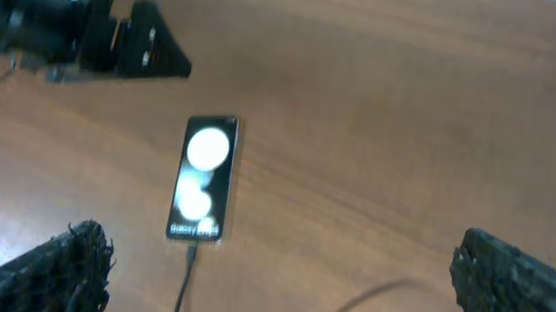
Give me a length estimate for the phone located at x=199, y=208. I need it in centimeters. around 16.6 cm
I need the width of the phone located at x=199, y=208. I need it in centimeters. around 7.3 cm
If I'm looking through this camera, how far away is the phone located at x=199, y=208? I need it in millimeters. around 453 mm
